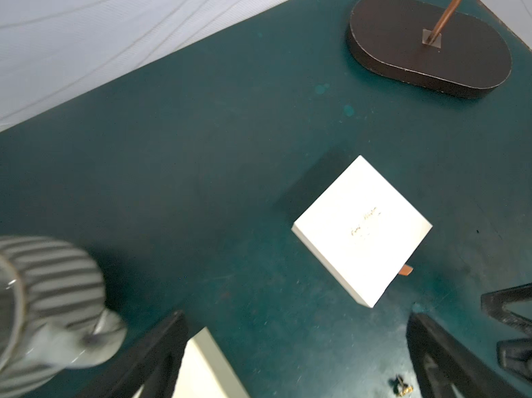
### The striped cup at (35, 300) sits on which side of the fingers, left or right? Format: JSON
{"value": "left"}

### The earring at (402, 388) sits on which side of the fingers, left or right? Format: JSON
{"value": "right"}

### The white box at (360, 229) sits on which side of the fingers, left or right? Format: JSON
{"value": "right"}

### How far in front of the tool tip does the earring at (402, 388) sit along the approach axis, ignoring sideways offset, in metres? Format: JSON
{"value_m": 0.046}

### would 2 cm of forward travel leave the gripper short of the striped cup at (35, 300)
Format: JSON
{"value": true}

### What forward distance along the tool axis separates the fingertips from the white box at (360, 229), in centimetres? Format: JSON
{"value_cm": 10.4}

